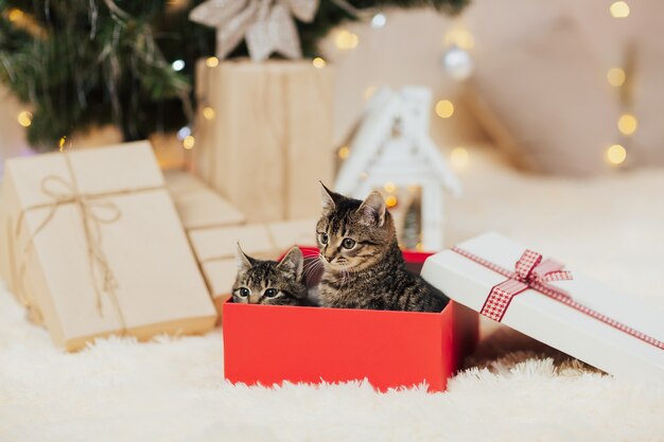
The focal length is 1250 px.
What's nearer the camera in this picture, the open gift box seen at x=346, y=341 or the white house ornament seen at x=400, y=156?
open gift box
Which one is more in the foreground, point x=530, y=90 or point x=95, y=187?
point x=95, y=187
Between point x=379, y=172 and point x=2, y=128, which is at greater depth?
point x=2, y=128
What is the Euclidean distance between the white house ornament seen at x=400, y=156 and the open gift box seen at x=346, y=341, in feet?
1.8
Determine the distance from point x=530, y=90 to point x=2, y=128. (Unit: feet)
3.5
